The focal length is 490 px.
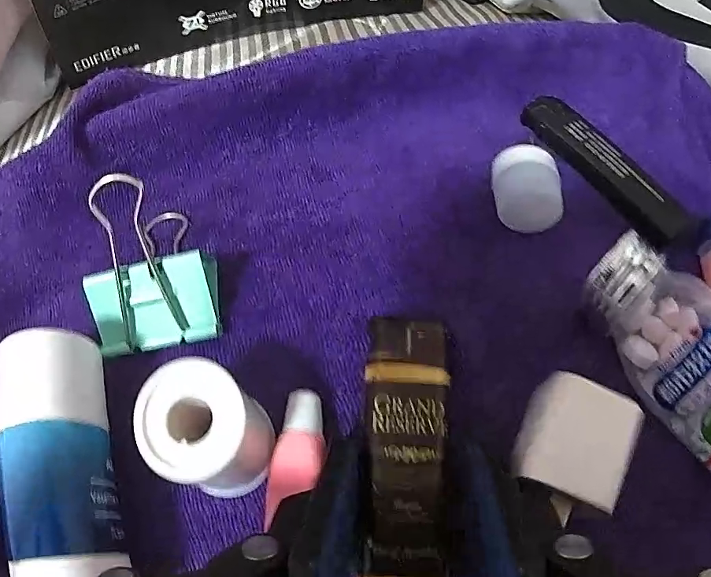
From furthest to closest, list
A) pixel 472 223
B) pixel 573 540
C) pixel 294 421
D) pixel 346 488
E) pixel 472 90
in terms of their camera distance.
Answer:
pixel 472 90 → pixel 472 223 → pixel 294 421 → pixel 346 488 → pixel 573 540

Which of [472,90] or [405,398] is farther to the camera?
[472,90]

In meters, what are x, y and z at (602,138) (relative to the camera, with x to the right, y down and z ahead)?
(0.097, -0.062, 0.169)

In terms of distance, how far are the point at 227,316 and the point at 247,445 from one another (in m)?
0.053

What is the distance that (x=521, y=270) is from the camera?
0.152 meters

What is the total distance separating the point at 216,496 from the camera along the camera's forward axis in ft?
0.399

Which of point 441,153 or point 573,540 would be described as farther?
point 441,153

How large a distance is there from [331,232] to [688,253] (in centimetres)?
13.3

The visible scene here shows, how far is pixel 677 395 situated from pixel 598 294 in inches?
1.45

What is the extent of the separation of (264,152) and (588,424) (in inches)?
5.67

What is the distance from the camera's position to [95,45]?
21.1 cm

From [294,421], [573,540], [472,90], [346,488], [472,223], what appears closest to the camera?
[573,540]

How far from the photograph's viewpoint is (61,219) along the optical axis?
0.514ft

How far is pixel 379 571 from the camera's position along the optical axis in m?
0.102

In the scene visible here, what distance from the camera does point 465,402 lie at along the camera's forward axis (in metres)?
0.132

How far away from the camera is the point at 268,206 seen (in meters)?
0.168

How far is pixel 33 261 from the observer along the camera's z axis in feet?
0.509

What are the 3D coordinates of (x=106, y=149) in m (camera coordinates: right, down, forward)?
(-0.093, -0.052, 0.157)

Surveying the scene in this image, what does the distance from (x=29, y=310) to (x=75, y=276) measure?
23 millimetres

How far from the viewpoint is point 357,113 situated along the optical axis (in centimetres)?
17.9

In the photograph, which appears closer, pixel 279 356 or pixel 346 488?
pixel 346 488

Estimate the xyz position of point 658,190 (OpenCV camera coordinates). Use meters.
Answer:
(0.114, -0.040, 0.156)

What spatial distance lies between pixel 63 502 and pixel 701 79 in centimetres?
28.1
